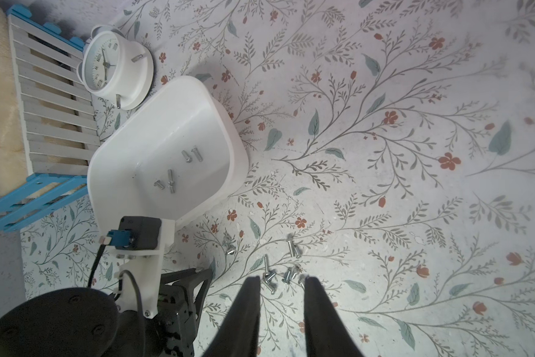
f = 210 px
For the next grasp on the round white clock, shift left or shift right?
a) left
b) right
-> a) left
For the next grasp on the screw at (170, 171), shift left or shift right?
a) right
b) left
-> b) left
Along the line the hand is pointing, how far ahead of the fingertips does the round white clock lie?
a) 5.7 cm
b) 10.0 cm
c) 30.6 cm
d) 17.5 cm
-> c) 30.6 cm
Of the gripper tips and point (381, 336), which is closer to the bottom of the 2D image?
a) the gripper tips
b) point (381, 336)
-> b) point (381, 336)
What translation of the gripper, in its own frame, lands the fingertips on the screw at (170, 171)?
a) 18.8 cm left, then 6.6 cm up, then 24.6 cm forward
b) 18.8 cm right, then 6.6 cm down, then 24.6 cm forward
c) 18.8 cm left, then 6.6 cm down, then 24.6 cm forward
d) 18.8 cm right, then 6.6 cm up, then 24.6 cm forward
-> c) 18.8 cm left, then 6.6 cm down, then 24.6 cm forward
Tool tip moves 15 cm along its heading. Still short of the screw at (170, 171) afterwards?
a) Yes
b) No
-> a) Yes
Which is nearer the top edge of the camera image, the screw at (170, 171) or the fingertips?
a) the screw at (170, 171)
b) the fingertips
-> a) the screw at (170, 171)
